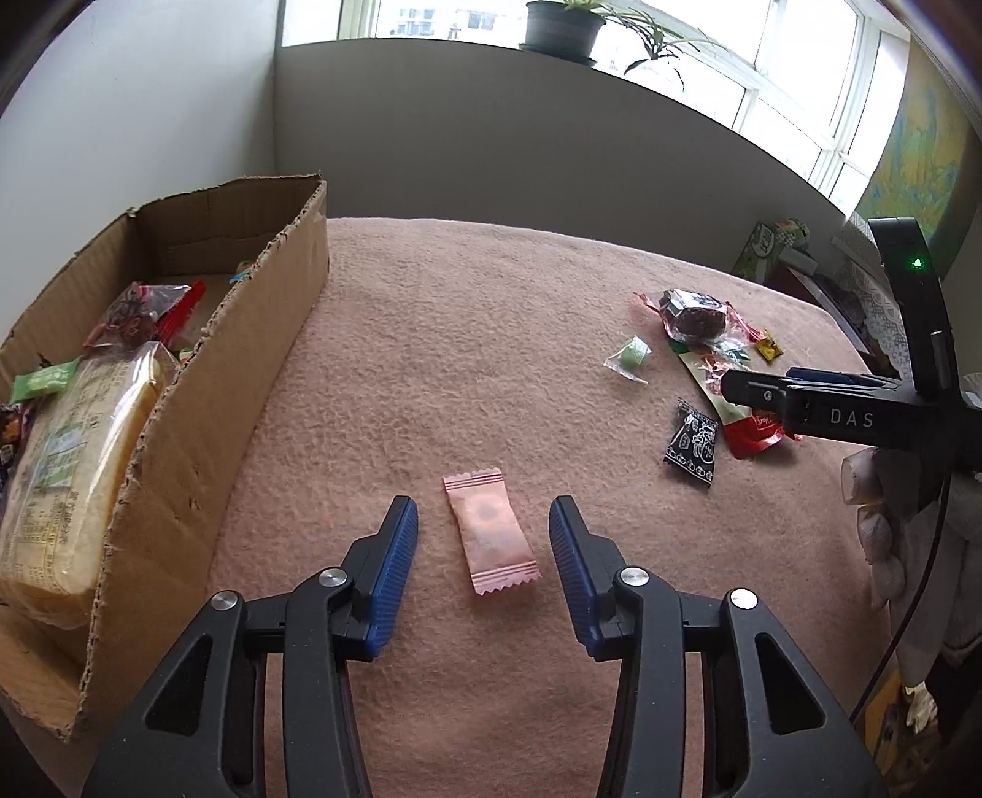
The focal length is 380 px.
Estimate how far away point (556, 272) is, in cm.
24.9
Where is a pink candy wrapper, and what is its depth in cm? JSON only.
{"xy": [491, 536], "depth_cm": 12.2}
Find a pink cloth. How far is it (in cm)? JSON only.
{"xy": [467, 320], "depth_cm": 20.0}
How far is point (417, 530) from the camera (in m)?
0.120
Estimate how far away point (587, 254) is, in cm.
27.9
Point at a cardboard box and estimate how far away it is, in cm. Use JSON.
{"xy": [270, 307], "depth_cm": 12.5}
